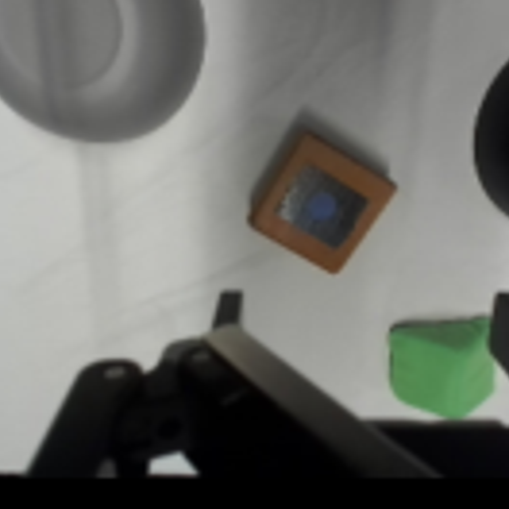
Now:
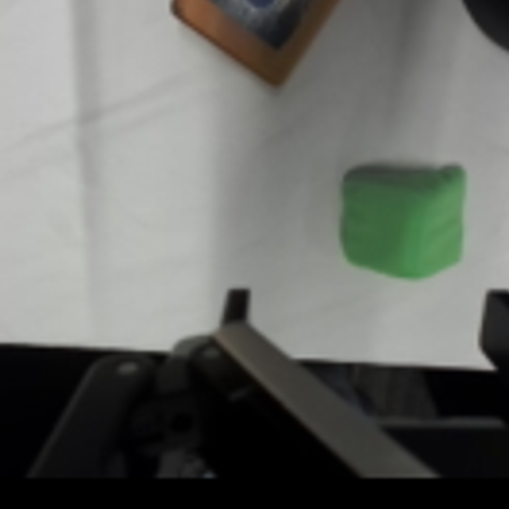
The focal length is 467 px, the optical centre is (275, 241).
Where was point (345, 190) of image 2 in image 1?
[390, 340]
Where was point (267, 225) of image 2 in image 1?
[324, 368]
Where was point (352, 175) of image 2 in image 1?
[397, 327]
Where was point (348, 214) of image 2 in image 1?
[396, 362]
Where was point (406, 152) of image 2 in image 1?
[443, 305]
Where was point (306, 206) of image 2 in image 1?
[357, 351]
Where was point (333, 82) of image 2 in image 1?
[378, 256]
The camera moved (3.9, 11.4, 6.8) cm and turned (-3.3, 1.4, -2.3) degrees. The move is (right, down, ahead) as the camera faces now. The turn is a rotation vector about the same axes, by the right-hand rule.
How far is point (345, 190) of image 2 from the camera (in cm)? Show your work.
Match in image 1: (390, 340)
Lens distortion: small
Corrected for the turn = (390, 340) rotated by (3.3, -1.4, 2.3) degrees = (373, 316)
Shift in y = 316 - 190 = 126 px
Pixels from centre = 316 - 241 = 75 px
Depth = (focal length × move down - pixels from centre × move ahead) / shift = (467 × 11.4 - 75 × 6.8) / 126 = (5323.8 - 510) / 126 = 4813.8 / 126 = 38.2 cm
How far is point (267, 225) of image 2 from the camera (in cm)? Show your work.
Match in image 1: (324, 368)
Lens distortion: small
Corrected for the turn = (324, 368) rotated by (3.3, -1.4, 2.3) degrees = (307, 341)
Shift in y = 341 - 225 = 116 px
Pixels from centre = 341 - 241 = 100 px
Depth = (focal length × move down - pixels from centre × move ahead) / shift = (467 × 11.4 - 100 × 6.8) / 116 = (5323.8 - 680) / 116 = 4643.8 / 116 = 40.0 cm
